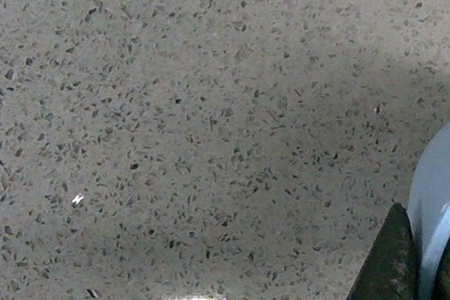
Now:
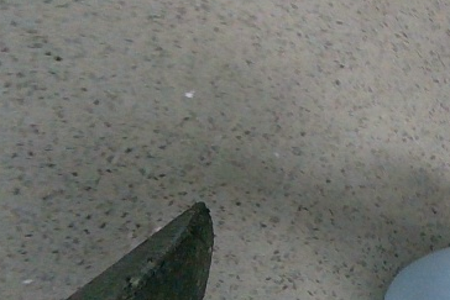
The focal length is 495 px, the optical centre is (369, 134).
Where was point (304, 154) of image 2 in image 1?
[248, 28]
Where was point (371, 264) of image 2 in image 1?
[359, 146]
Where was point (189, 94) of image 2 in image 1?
out of view
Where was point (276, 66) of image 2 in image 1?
out of view
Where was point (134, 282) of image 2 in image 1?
on the gripper
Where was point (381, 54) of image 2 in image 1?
out of view
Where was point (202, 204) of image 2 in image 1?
on the gripper
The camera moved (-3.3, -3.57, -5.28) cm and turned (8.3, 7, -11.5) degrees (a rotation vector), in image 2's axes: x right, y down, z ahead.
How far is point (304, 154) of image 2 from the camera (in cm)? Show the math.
Match in image 1: (248, 28)
Lens distortion: small
Without the rotation = (248, 28) rotated by (-8.3, -7, 11.5) degrees = (203, 70)
Parallax in x = 203 - 304 = -101 px
Pixels from centre = 203 - 369 = -166 px
Depth = (focal length * move right - pixels from centre * move ahead) / parallax = (495 * (-3.3) - (-166) * (-5.28)) / (-101) = (-1633.5 - 876.48) / (-101) = -2509.98 / (-101) = 24.9 cm
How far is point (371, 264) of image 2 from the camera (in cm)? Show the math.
Match in image 1: (359, 146)
Lens distortion: small
Without the rotation = (359, 146) rotated by (-8.3, -7, 11.5) degrees = (288, 210)
Parallax in x = 288 - 371 = -83 px
Pixels from centre = 288 - 369 = -81 px
Depth = (focal length * move right - pixels from centre * move ahead) / parallax = (495 * (-3.3) - (-81) * (-5.28)) / (-83) = (-1633.5 - 427.68) / (-83) = -2061.18 / (-83) = 24.8 cm
